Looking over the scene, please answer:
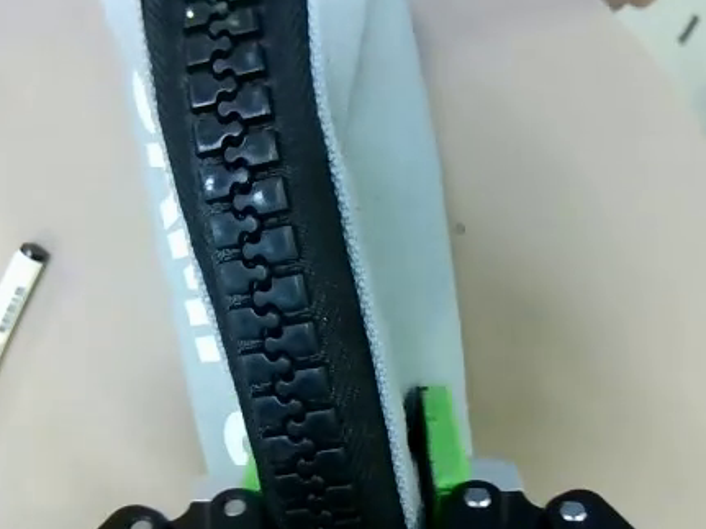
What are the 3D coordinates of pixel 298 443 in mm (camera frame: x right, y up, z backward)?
(-9, -31, -100)

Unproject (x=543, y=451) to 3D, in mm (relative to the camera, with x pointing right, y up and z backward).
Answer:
(68, -65, -198)

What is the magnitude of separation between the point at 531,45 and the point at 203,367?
0.494 feet

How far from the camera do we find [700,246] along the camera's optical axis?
194 mm

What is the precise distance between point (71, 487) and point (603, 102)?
236 mm

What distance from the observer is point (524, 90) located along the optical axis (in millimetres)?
188

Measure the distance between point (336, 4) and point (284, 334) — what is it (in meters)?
0.06

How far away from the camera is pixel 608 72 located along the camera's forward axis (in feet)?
0.62

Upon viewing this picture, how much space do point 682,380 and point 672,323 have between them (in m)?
0.02

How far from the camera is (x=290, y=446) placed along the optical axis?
3.93 inches

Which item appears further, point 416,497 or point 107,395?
point 107,395

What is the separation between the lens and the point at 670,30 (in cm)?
116.9

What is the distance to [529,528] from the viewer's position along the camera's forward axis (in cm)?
9.9

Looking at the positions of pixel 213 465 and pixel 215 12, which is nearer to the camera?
pixel 215 12

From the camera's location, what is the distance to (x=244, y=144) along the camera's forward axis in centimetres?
9.4

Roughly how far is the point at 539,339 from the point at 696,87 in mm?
1304

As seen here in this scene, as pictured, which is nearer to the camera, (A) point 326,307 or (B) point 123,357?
(A) point 326,307

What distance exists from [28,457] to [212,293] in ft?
0.50

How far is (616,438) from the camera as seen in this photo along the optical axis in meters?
0.20

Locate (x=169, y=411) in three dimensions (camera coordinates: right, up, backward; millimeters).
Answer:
(-62, -50, -193)

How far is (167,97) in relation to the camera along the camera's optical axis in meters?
0.09
